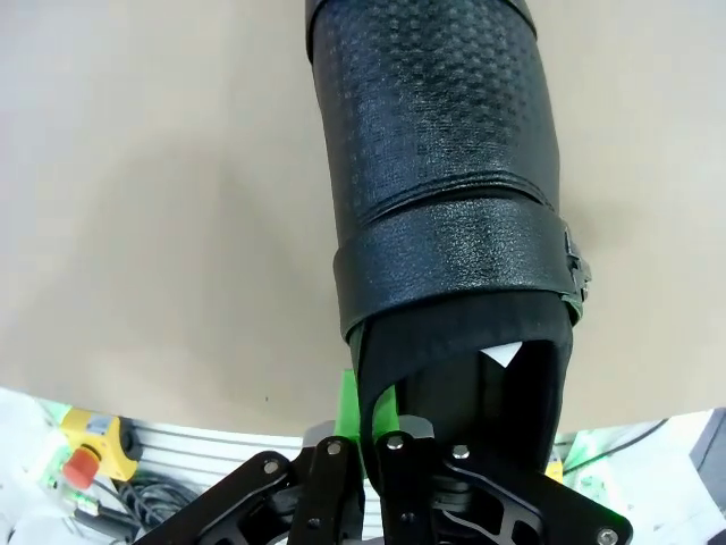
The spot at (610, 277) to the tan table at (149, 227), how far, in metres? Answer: 0.235 metres
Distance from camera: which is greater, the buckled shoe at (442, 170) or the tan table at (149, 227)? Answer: the tan table
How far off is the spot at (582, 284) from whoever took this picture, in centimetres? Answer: 9.9 centimetres
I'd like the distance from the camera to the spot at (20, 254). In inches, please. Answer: 7.2 inches
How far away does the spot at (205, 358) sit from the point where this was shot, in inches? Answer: 8.2 inches
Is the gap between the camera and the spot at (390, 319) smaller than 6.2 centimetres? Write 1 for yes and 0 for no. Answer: 0
